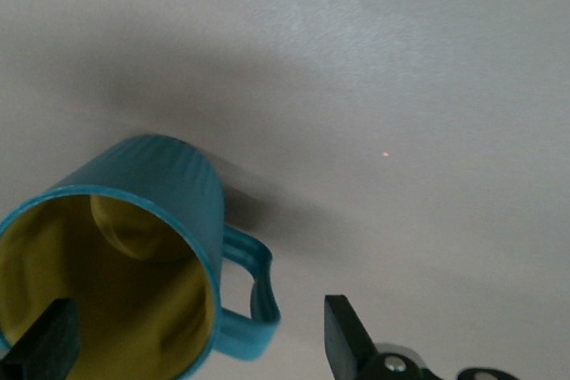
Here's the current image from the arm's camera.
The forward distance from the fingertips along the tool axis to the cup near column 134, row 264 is 6 cm.
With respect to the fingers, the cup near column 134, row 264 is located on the left.
